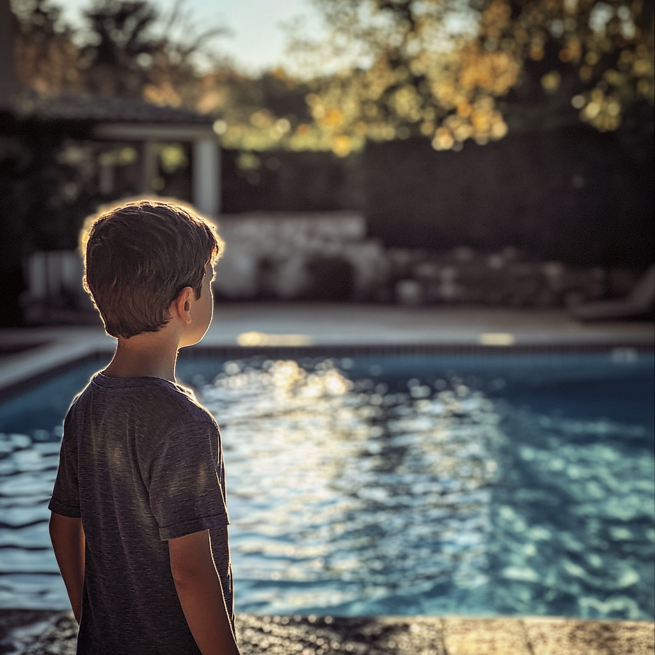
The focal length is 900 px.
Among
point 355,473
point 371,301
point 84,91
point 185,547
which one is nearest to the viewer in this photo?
point 185,547

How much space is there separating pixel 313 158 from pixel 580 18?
228 inches

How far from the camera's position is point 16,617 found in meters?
3.07

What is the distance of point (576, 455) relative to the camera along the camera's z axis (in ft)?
22.5

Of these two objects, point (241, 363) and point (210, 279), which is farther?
point (241, 363)

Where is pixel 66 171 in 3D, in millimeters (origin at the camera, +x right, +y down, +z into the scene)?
(-4086, -2442, 14102)

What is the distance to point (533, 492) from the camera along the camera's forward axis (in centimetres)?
592

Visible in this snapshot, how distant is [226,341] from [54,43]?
30.8 m

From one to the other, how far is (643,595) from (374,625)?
72.6 inches

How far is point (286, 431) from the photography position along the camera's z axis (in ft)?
23.9

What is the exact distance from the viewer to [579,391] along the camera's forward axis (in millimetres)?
9047

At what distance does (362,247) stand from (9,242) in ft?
19.0

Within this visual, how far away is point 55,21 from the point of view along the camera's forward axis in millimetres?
37188

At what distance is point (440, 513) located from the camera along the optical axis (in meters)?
5.38

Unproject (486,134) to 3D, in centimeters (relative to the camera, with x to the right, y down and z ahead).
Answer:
(409, -496, 2314)

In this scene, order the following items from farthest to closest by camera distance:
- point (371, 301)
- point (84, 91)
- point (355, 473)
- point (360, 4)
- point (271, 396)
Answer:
point (84, 91)
point (360, 4)
point (371, 301)
point (271, 396)
point (355, 473)

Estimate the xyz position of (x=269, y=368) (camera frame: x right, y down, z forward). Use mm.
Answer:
(-632, 444, 9828)

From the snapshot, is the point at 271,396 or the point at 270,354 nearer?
the point at 271,396

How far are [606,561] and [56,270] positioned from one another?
1017cm

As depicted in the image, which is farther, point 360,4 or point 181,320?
point 360,4

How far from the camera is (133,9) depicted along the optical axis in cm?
3406

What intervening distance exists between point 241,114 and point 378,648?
4611 cm

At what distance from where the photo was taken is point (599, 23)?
60.2 feet
